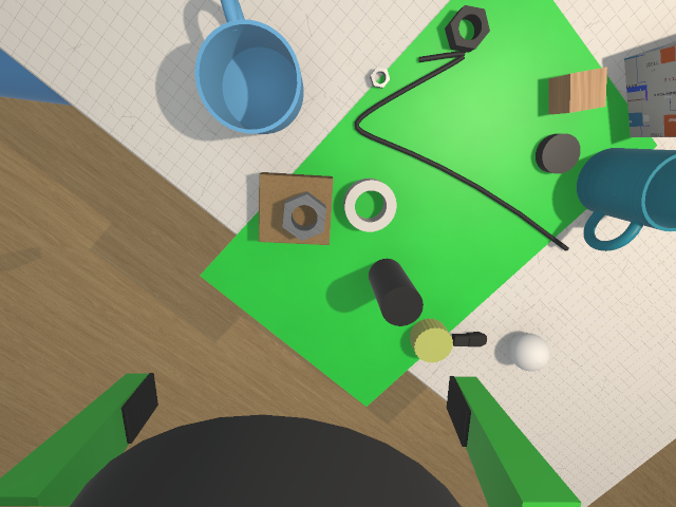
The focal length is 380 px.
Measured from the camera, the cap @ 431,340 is 42.6 cm away.
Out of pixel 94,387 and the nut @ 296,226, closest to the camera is the nut @ 296,226.
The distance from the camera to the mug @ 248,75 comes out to 35.5 cm.
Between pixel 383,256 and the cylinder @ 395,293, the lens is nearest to the cylinder @ 395,293.
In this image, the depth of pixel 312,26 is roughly 35.0 cm.
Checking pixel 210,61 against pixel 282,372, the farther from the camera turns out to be pixel 282,372.
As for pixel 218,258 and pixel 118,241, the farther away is pixel 118,241.
